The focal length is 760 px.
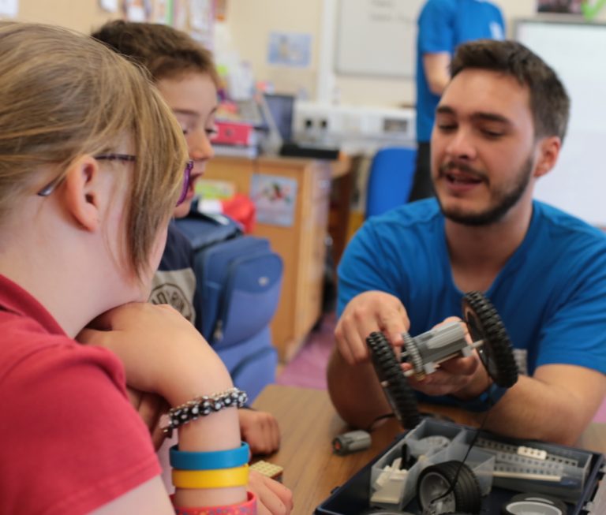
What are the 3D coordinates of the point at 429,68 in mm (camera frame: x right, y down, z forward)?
(453, -678, 2723)

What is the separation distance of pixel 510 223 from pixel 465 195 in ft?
0.33

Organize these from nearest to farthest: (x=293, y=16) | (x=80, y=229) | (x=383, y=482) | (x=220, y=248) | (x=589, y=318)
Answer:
(x=80, y=229)
(x=383, y=482)
(x=589, y=318)
(x=220, y=248)
(x=293, y=16)

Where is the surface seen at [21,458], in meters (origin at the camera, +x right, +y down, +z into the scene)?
(-0.17, 0.12, 0.45)

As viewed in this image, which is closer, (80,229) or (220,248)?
(80,229)

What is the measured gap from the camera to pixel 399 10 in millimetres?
4344

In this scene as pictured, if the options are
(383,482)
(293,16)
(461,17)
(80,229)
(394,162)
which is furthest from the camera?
(293,16)

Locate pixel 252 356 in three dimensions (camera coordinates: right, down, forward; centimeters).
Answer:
(-14, 27, 209)

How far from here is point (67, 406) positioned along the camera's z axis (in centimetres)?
46

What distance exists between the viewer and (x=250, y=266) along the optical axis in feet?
6.91

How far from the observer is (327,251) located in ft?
12.9

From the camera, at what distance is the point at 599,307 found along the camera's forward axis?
1239 mm

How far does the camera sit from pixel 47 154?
1.79 ft

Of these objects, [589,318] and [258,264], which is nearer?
[589,318]

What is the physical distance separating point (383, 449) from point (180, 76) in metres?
0.75

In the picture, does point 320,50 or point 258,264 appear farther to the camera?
point 320,50

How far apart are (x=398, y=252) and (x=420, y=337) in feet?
2.15

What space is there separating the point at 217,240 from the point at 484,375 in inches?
48.6

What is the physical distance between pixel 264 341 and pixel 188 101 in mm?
1080

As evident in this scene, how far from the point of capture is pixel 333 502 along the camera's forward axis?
28.5 inches

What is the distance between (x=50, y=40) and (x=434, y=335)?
437 mm

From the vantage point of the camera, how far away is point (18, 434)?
0.46 metres

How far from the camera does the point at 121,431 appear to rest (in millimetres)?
476
